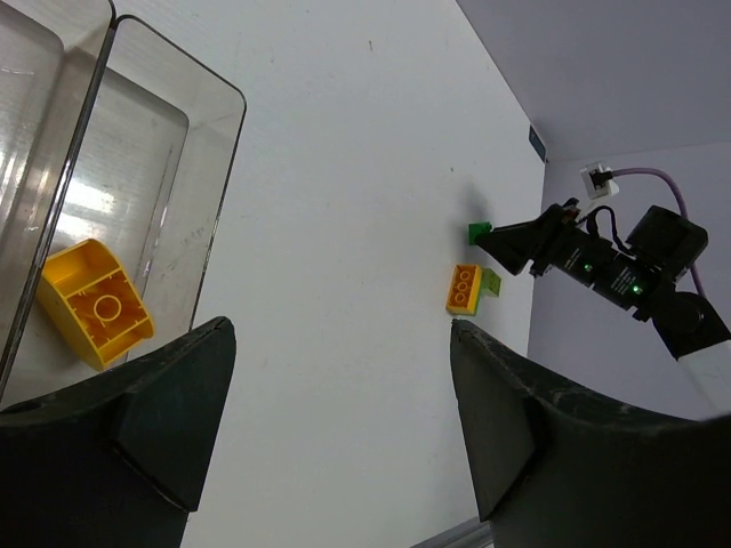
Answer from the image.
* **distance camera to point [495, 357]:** 0.105 metres
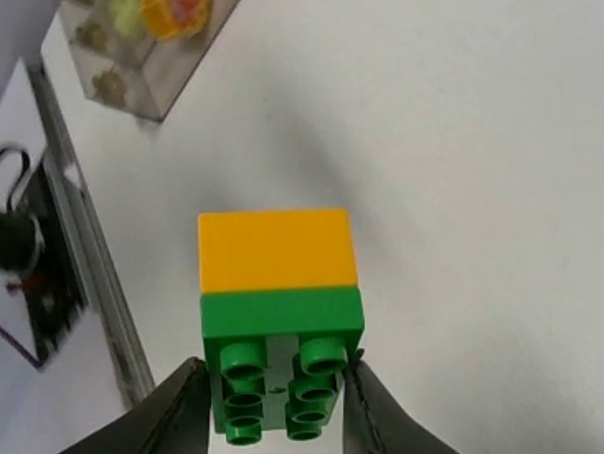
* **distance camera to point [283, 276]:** 0.129 metres
